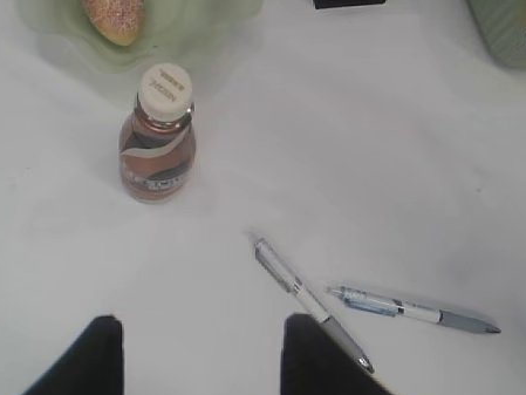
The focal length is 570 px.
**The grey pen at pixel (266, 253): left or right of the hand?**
Right

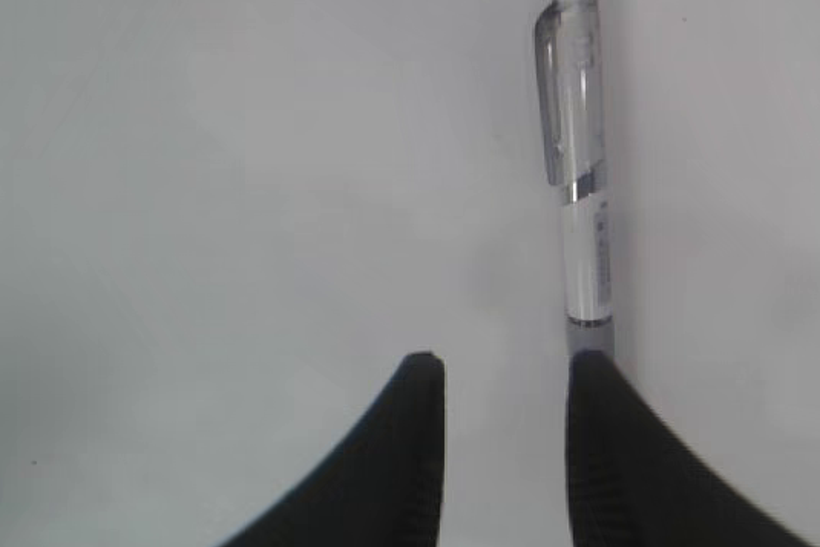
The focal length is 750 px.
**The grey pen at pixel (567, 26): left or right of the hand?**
Right

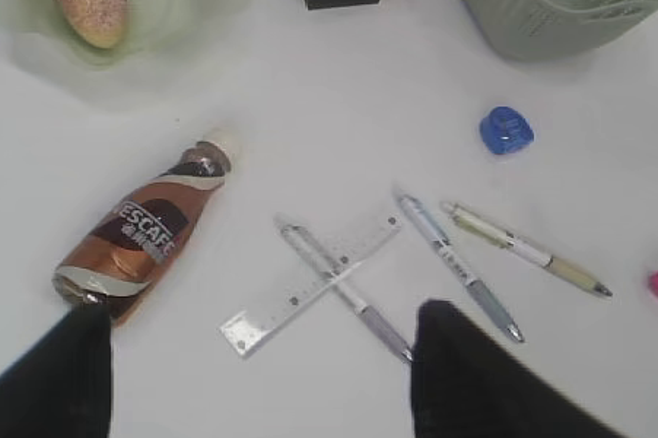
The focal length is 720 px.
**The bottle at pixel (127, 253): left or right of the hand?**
Left

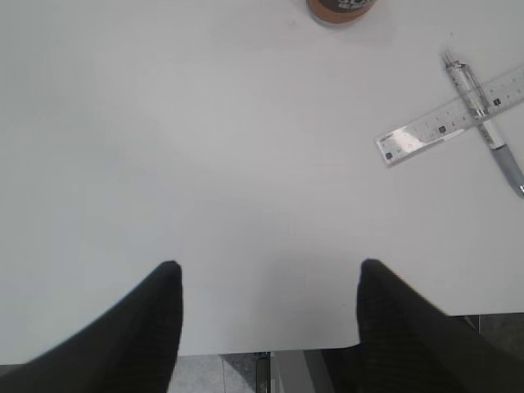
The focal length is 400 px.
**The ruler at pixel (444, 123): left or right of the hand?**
Right

